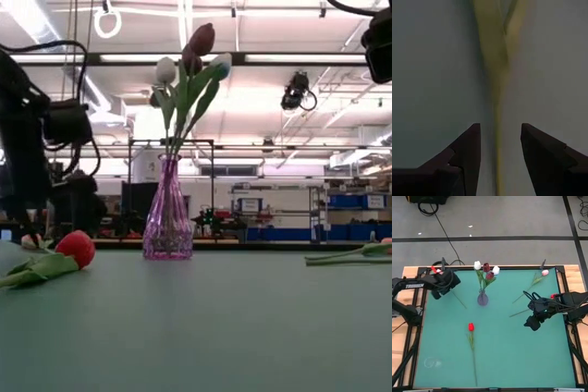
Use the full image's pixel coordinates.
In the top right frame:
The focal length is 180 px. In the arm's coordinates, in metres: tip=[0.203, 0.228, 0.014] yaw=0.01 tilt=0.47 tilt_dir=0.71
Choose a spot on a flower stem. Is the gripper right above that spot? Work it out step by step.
Flower stem: at (498, 103)
Spot straight below the gripper: (490, 124)
Gap right in the image: about 0.006 m
Gap up in the image: about 0.016 m
Image right, in the arm's axes = (cos(yaw), sin(yaw)) = (cos(0.01), sin(0.01)) = (1.000, 0.010)
Image up, in the arm's axes = (-sin(yaw), cos(yaw)) = (-0.010, 1.000)
Move = gap right * image right + gap up * image up = 0.006 * (1.000, 0.010) + 0.016 * (-0.010, 1.000) = (0.006, 0.016) m
New position = tip + move = (0.203, 0.228) + (0.006, 0.016) = (0.209, 0.244) m
Length of the move = sqrt(0.006^2 + 0.016^2) = 0.017 m
Lined up (within 0.02 m)? 0.017 < 0.02, so yes
